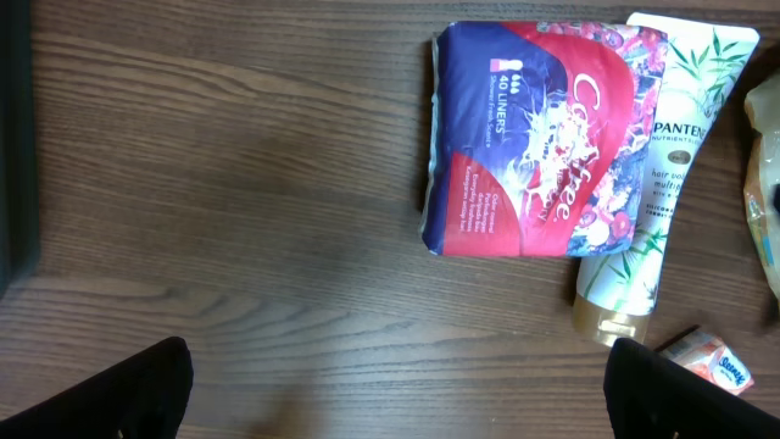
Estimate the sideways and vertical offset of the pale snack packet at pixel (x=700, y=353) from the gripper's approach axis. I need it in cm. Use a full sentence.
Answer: The in-plane displacement from the gripper axis to the pale snack packet at pixel (x=700, y=353) amounts to 23.8 cm to the right and 15.2 cm down.
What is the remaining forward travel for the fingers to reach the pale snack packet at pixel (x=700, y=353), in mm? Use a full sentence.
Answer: The approach-axis offset between the TCP and the pale snack packet at pixel (x=700, y=353) is 156 mm.
